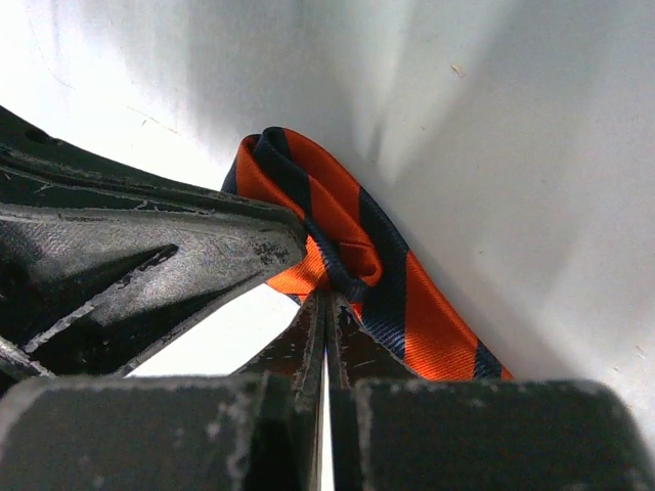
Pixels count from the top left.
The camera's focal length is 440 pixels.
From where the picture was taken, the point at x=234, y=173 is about 0.14 meters away.
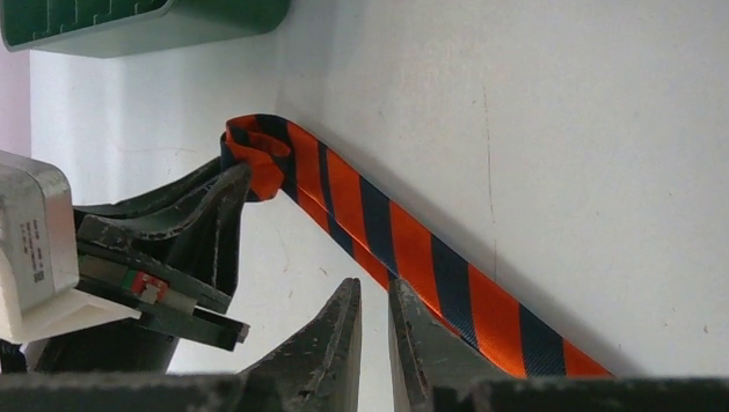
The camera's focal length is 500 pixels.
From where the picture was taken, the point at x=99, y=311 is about 0.17 meters away.
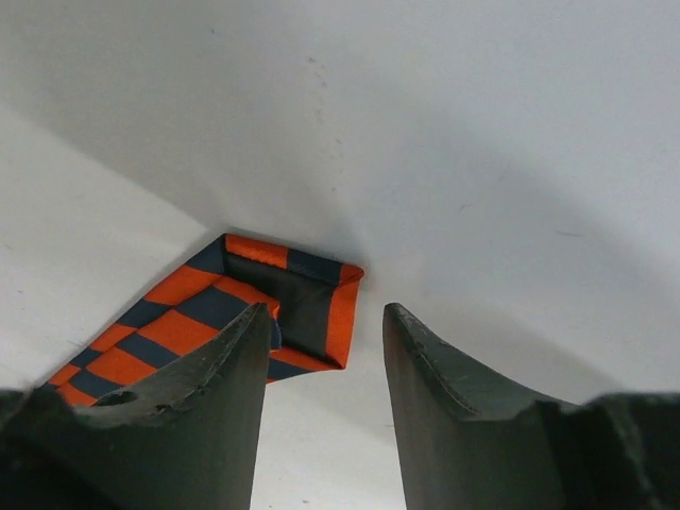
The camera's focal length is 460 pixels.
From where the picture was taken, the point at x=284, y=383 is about 0.21 meters away.
